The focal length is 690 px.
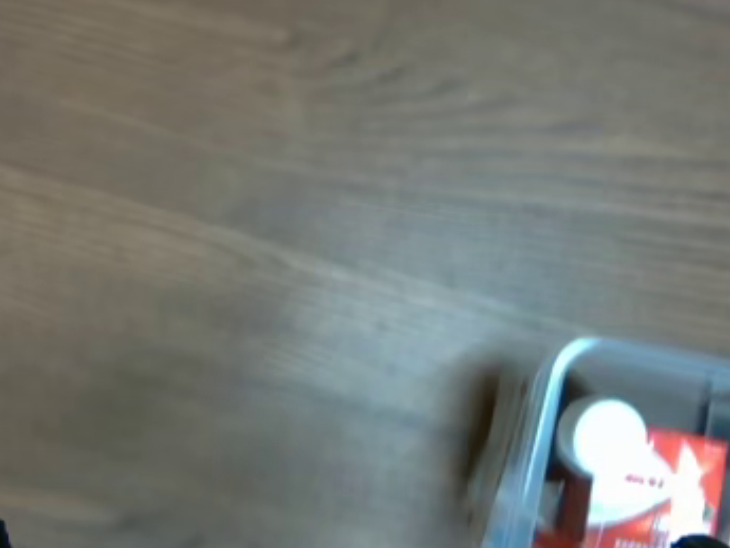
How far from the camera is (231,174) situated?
38.1 centimetres

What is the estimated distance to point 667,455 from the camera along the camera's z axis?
1.163 feet

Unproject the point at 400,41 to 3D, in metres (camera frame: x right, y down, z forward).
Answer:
(0.020, -0.133, 0.404)

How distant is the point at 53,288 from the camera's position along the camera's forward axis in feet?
1.183

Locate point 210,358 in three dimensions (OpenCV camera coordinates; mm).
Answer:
(-83, 46, 366)

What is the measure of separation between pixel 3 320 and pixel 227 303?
11.9 cm

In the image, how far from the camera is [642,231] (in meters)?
0.406

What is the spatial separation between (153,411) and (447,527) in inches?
6.72

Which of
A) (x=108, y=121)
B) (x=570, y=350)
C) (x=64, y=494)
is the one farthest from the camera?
(x=108, y=121)

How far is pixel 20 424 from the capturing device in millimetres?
349

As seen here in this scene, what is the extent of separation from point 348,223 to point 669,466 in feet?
0.693

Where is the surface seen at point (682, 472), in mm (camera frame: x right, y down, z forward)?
(163, 102, 353)

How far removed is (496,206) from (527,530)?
0.191 metres

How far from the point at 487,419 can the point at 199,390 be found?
15.8cm

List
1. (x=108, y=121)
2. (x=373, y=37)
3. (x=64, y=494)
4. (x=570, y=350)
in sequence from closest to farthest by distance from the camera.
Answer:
1. (x=570, y=350)
2. (x=64, y=494)
3. (x=108, y=121)
4. (x=373, y=37)

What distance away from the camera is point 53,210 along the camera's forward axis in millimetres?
366

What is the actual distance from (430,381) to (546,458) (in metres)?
0.109

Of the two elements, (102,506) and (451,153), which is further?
(451,153)

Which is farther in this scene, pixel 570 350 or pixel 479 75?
pixel 479 75

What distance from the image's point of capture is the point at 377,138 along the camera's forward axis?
0.394 metres

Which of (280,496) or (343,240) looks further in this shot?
(343,240)

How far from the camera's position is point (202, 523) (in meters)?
0.353

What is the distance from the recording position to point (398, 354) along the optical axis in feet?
1.242
